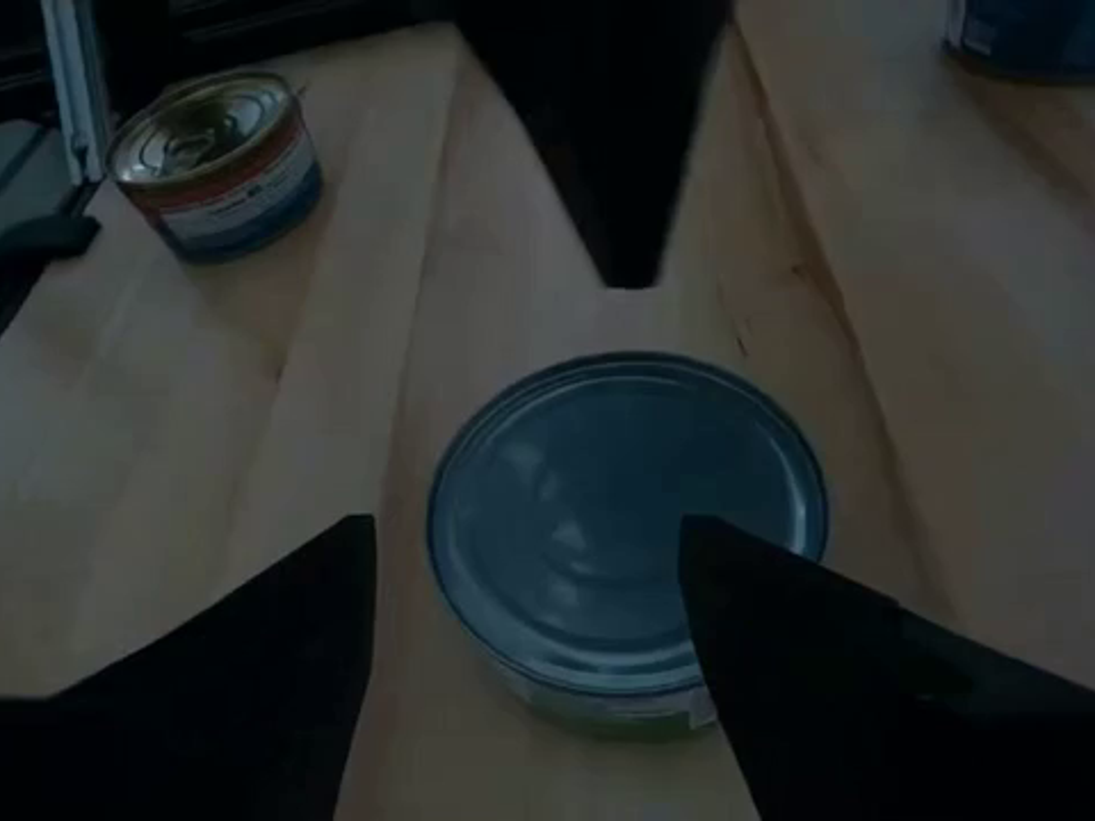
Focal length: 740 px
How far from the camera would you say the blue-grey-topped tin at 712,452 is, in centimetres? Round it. 16 cm
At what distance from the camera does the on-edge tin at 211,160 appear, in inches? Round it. 12 in
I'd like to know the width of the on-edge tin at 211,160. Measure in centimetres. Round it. 8 cm
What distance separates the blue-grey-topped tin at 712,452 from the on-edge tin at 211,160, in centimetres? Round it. 23 cm
